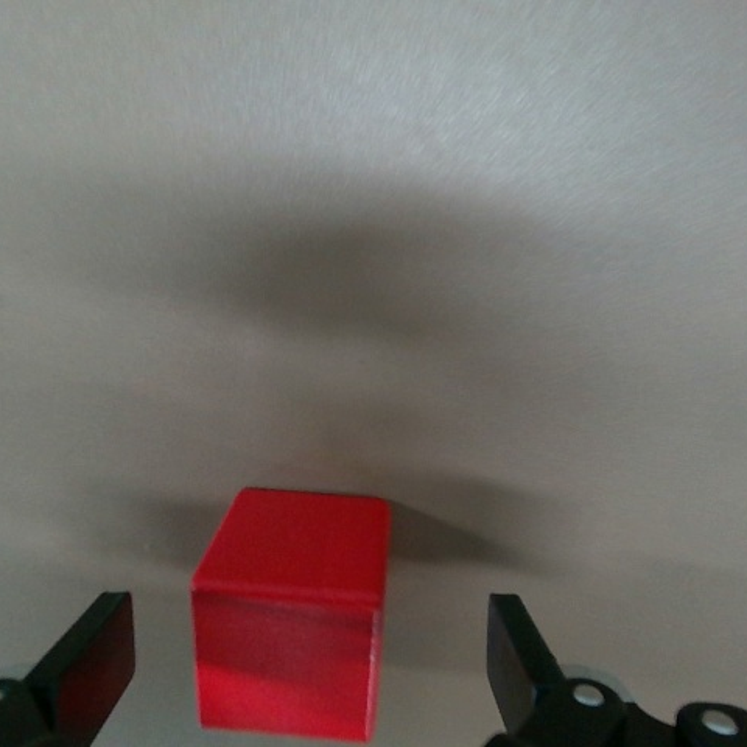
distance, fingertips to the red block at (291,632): 0.9 cm
